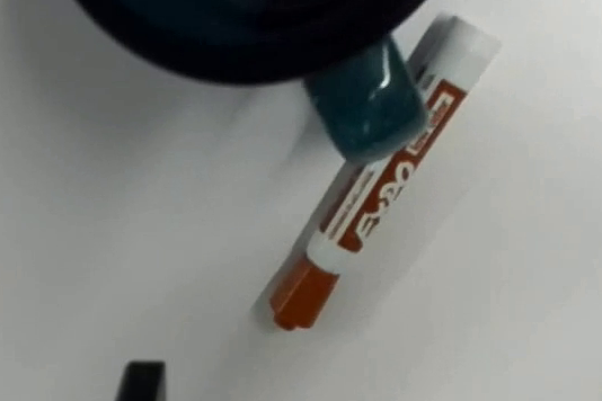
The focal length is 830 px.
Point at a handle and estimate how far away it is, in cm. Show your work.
Position in the image: (368, 110)
Opposite edges: (324, 128), (414, 82)
Size in pixels = √((414 − 324)² + (128 − 82)²) = 101 px
Actual size ≈ 2.4 cm
Distance from the camera = focal length × actual size / size in pixels = 830 × 2.4 / 101 = 19.7 cm
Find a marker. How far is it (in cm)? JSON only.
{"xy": [377, 211], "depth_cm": 27.7}
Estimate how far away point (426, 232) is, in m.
0.29
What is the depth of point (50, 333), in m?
0.33
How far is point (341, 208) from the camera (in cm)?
27.9
